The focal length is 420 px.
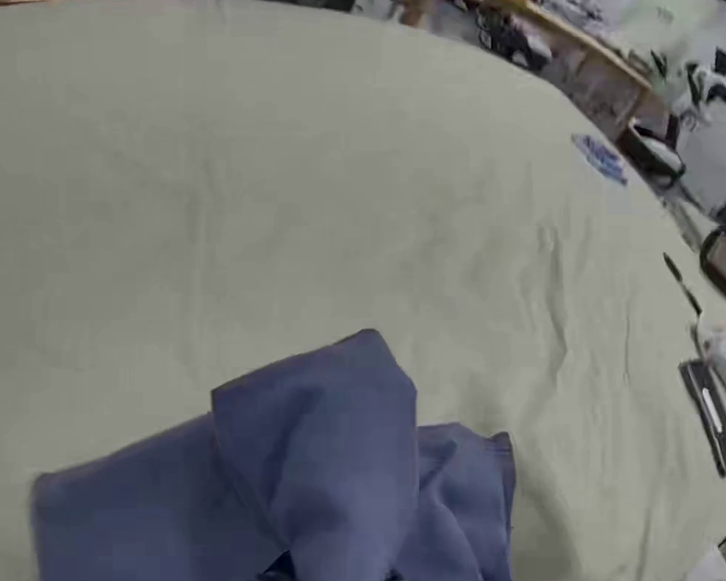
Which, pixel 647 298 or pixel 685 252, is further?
pixel 685 252

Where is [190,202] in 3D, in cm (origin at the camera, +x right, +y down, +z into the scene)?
(-13.8, -7.6, 32.3)

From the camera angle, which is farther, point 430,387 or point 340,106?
point 340,106

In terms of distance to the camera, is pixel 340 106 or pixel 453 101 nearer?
pixel 340 106

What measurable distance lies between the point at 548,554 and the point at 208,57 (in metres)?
0.672

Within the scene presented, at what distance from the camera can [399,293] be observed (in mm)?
342

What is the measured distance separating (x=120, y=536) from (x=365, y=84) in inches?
24.57

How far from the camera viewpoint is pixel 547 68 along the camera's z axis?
4.170 meters

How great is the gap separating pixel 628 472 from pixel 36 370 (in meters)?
0.482

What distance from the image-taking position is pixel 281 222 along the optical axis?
344 millimetres

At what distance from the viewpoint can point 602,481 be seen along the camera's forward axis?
304mm

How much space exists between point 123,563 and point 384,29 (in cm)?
104.3

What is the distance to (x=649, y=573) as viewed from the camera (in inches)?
10.39

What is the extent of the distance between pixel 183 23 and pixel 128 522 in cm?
72.5

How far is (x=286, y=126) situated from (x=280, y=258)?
0.656 ft

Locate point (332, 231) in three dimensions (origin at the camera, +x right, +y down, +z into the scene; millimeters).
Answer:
(-25, -50, 358)

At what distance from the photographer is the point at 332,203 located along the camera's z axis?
380mm

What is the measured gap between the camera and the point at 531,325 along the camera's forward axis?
0.381 m

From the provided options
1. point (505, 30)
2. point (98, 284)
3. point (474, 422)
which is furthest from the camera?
point (505, 30)

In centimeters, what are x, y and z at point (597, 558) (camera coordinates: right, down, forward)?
(19.6, 20.3, 25.7)

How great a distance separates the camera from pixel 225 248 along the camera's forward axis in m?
0.307

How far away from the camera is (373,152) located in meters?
0.463

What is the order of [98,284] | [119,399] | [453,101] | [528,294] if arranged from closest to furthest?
[119,399] < [98,284] < [528,294] < [453,101]
